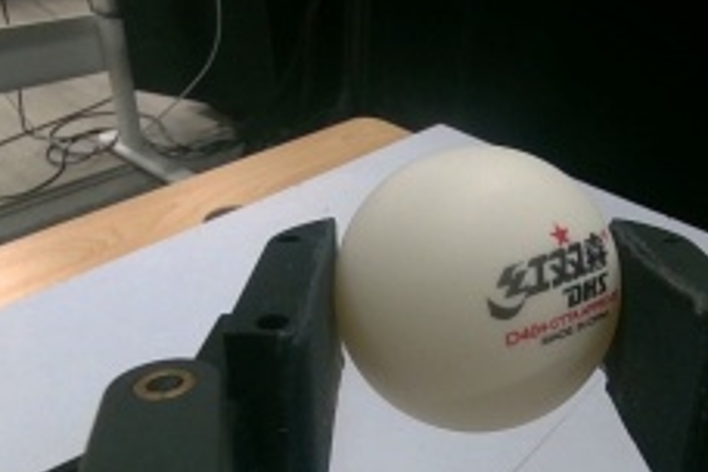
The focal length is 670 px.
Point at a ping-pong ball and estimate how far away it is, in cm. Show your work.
Pixel: (476, 253)
Opposite edges: (478, 147), (478, 430)
Apparent size = 430 - 147 = 283 px
True size ≈ 4.4 cm
Depth = focal length × true size / apparent size = 670 × 4.4 / 283 = 10.4 cm
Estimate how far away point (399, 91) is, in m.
1.64
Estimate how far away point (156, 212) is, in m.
0.55
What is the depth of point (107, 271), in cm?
44.3
